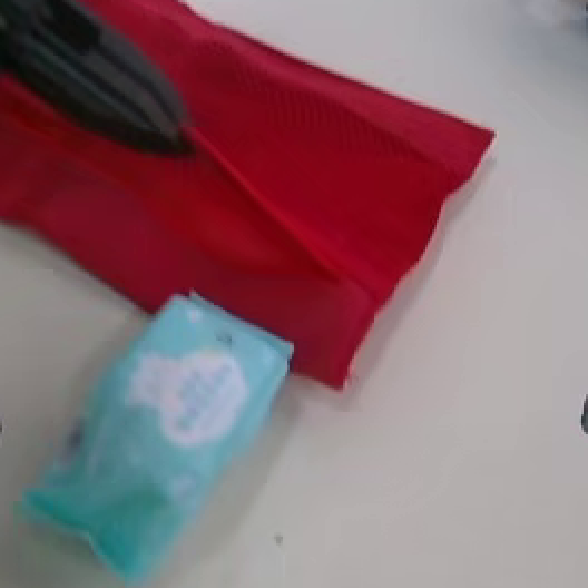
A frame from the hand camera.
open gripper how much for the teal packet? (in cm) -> 4.5 cm
